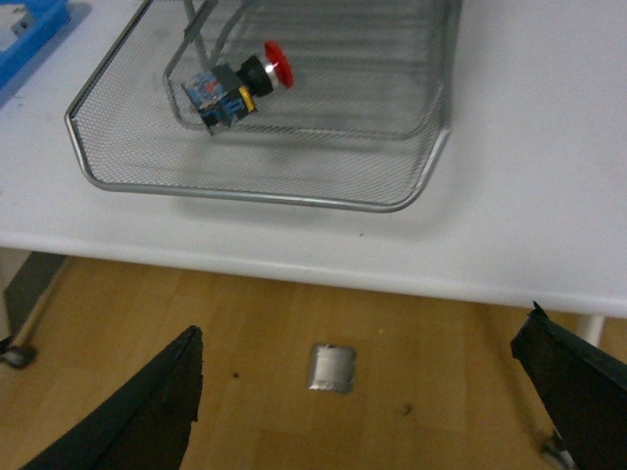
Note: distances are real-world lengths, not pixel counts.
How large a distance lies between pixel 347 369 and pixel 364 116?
78.2cm

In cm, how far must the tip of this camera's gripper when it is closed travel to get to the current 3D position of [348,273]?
22.5

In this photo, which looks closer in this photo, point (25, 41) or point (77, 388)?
point (25, 41)

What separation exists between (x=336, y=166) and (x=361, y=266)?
0.111 m

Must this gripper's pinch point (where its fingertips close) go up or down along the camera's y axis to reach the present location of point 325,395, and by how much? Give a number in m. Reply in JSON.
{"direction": "down", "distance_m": 0.377}

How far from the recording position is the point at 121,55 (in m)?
0.307

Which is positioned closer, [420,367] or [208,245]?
[208,245]

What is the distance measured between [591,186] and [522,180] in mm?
58

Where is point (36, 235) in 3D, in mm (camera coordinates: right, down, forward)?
(-272, -4, 380)

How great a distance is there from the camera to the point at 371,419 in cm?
95.4

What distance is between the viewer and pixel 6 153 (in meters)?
0.444

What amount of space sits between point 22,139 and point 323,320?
2.742 feet

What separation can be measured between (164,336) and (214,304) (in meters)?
0.171

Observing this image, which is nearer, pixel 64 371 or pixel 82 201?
pixel 82 201

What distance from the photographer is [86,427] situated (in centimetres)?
6.7

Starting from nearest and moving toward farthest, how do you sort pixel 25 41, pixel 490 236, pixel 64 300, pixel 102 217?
pixel 490 236 < pixel 102 217 < pixel 25 41 < pixel 64 300

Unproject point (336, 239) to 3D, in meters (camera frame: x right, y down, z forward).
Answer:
(0.020, 0.000, 0.342)

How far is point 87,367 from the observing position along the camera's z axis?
112.6cm

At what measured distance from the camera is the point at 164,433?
0.078m

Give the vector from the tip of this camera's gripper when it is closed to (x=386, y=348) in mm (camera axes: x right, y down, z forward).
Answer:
(187, 270, 949)

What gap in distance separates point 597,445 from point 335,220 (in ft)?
0.932

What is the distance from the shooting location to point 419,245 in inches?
13.02

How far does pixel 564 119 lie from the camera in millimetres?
391

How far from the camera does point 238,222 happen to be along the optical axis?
1.189 ft

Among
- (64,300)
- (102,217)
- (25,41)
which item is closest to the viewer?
(102,217)

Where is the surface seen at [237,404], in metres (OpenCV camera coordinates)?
(-0.199, 0.430, 1.011)

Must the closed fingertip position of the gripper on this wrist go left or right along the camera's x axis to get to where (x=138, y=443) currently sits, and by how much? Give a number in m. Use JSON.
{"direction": "left", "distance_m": 0.039}
